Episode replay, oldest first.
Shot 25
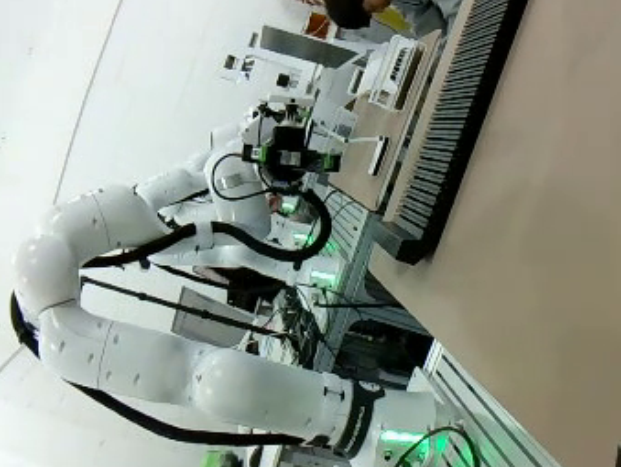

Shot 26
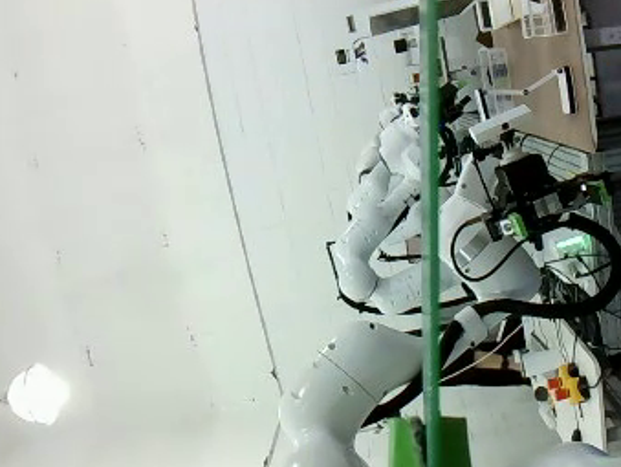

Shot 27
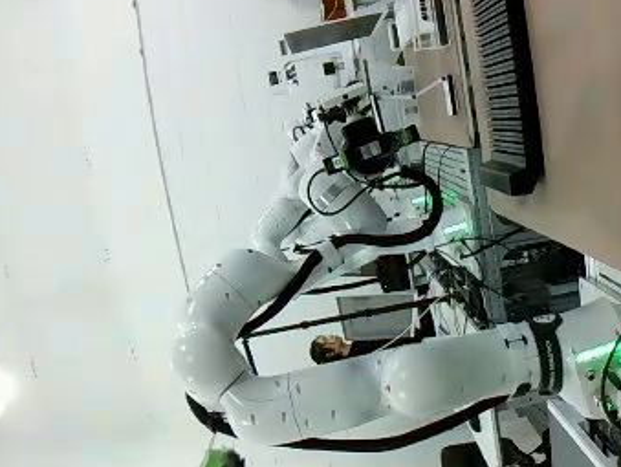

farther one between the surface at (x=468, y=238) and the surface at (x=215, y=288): the surface at (x=468, y=238)
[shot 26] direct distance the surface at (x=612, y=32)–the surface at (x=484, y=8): 39.8 inches
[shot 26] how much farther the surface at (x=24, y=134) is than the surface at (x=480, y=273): 160.0 inches
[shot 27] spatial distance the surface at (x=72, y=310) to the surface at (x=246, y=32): 105.2 inches
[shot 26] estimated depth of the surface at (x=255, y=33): 180.5 inches
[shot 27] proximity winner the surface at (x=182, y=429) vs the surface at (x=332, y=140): the surface at (x=332, y=140)
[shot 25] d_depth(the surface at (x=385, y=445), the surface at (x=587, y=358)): 20.6 inches
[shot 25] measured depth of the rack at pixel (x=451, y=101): 37.1 inches
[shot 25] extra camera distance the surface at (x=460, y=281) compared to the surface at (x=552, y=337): 9.4 inches
